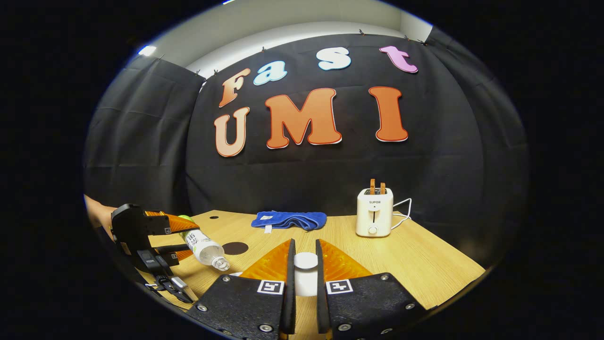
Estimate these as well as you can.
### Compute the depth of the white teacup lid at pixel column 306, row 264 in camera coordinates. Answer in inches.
4 inches

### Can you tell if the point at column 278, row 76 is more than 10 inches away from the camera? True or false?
true

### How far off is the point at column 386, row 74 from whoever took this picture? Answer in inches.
19 inches

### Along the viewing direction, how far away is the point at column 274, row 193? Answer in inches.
28 inches

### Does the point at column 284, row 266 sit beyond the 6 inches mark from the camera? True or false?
false

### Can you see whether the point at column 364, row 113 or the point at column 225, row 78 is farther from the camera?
the point at column 225, row 78

